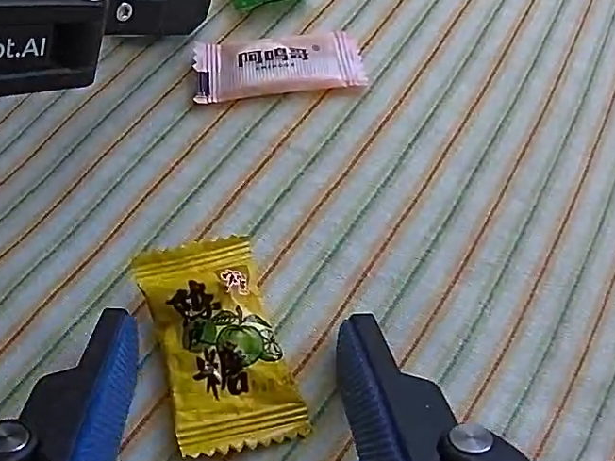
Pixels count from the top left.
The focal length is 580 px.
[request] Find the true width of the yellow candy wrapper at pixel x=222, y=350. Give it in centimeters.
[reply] 2.5
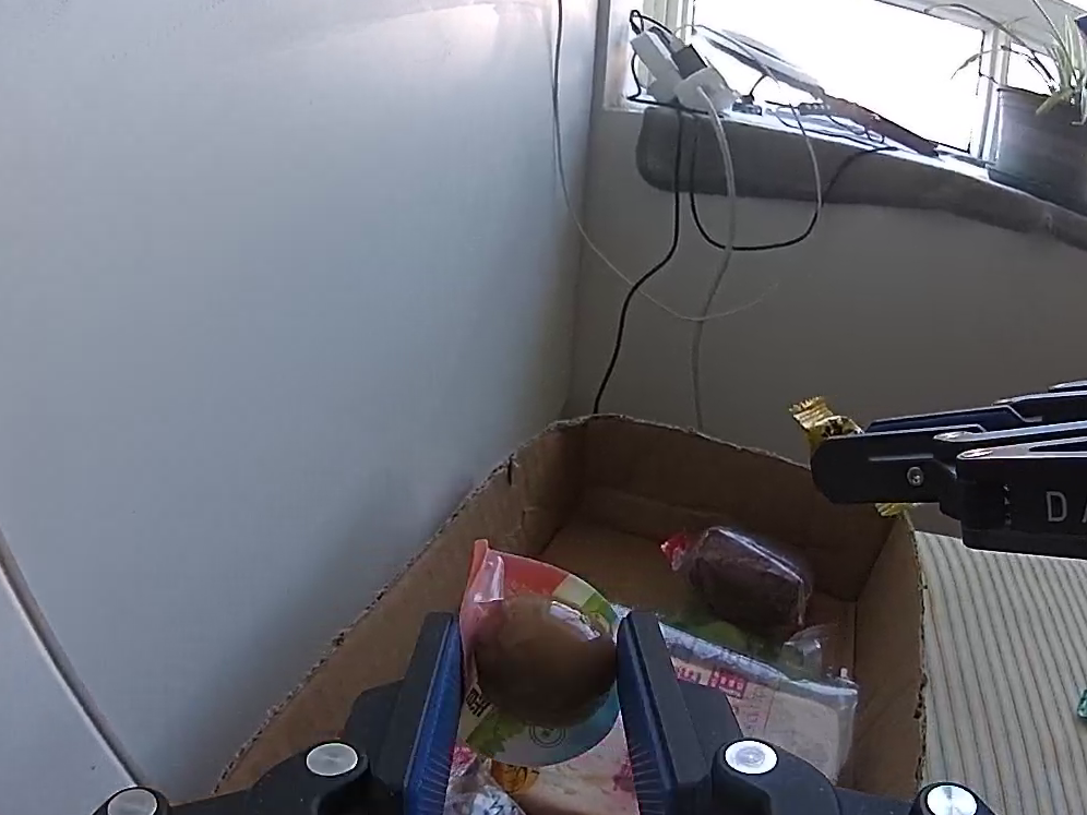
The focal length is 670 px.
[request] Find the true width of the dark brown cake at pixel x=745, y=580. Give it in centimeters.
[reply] 3.9
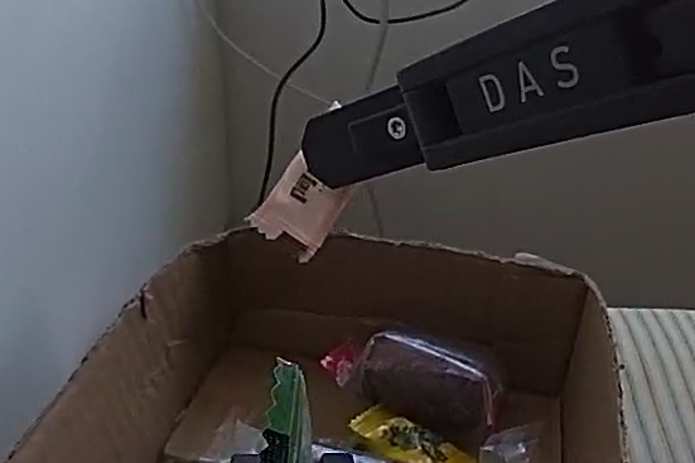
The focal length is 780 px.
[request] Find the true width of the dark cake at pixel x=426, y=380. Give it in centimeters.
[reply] 3.3
